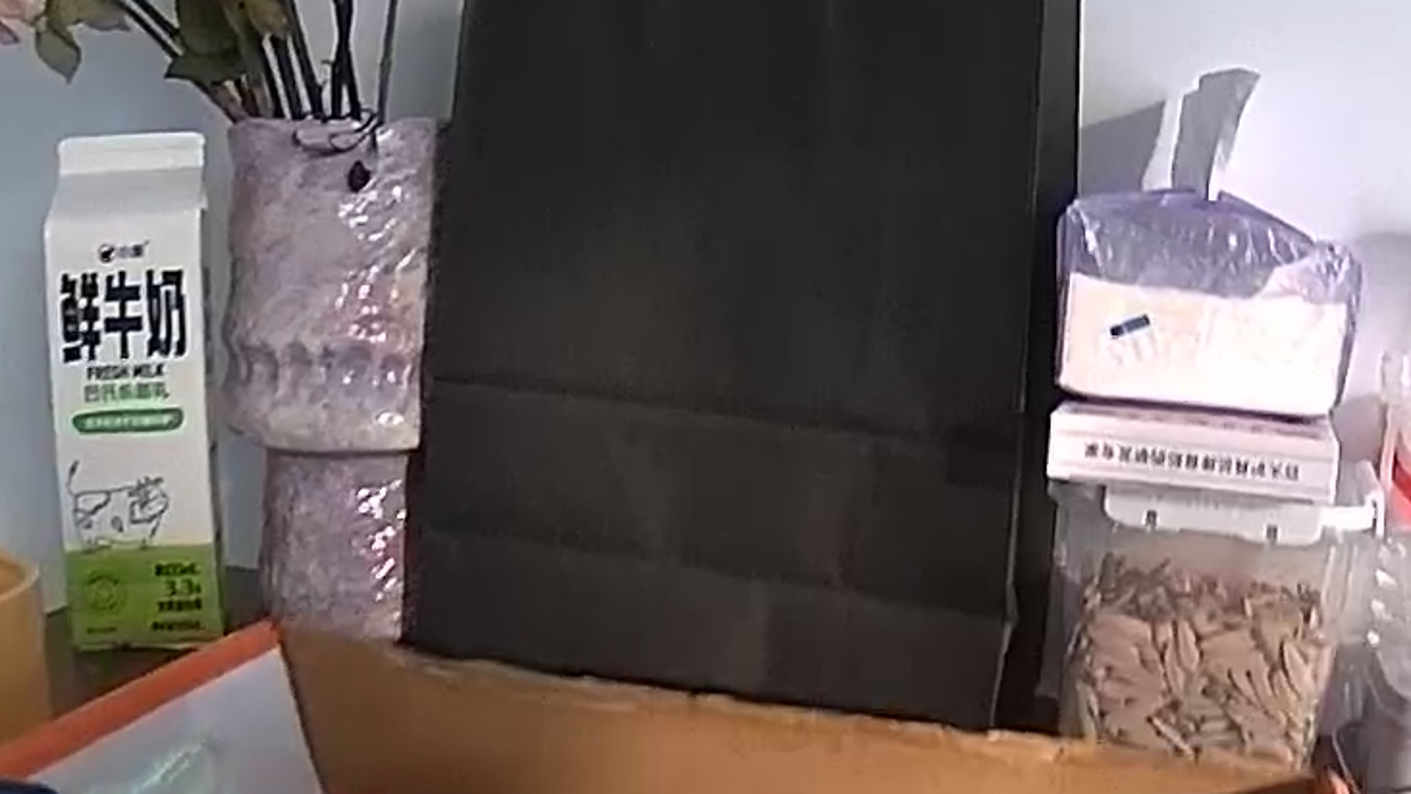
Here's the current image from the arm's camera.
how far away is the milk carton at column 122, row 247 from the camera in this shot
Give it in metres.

about 0.582 metres

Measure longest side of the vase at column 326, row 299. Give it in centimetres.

about 14.3 centimetres

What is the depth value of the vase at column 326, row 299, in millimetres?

about 600 millimetres

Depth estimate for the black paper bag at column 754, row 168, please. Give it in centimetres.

about 53.8 centimetres

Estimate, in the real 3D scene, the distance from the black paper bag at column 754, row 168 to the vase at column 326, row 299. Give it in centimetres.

about 19.7 centimetres

